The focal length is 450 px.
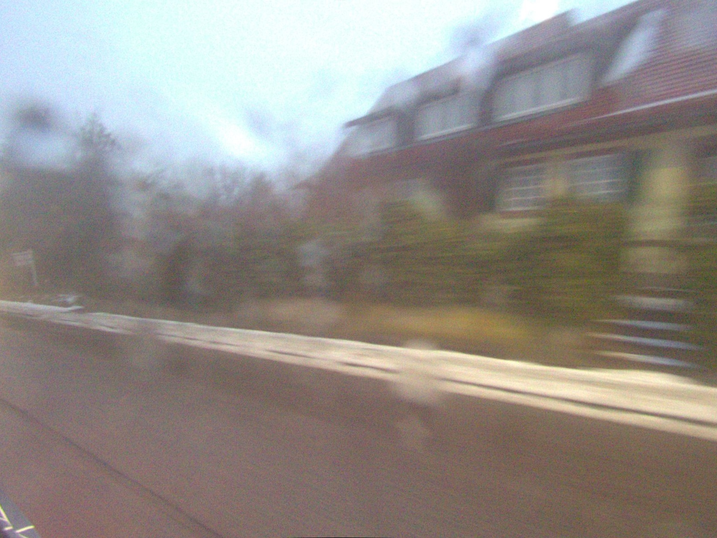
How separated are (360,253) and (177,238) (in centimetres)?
611

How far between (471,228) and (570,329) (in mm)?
2012

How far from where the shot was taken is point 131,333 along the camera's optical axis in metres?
10.4

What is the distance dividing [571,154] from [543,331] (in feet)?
14.8

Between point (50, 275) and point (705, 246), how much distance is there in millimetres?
27500

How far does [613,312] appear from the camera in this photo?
6279 mm

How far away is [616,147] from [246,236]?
766 centimetres

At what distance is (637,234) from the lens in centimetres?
634

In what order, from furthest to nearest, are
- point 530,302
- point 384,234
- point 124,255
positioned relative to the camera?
1. point 124,255
2. point 384,234
3. point 530,302

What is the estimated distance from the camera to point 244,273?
399 inches

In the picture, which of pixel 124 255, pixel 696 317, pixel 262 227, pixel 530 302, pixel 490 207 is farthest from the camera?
pixel 124 255

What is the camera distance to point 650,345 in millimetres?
5813

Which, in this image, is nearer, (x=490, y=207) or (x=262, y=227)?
(x=262, y=227)

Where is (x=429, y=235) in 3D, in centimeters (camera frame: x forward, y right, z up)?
(725, 113, 52)

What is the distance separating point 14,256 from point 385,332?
2450 centimetres

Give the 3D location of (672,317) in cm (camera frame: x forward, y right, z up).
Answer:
(616, 422, -63)

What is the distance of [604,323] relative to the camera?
625 centimetres

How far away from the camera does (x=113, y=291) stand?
14141mm

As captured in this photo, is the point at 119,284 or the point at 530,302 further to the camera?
the point at 119,284

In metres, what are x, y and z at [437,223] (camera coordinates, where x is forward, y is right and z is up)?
(7.27, 1.28, 0.72)

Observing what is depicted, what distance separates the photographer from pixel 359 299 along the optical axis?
829cm

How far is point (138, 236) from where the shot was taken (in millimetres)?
13060

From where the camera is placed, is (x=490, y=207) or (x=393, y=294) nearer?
(x=393, y=294)
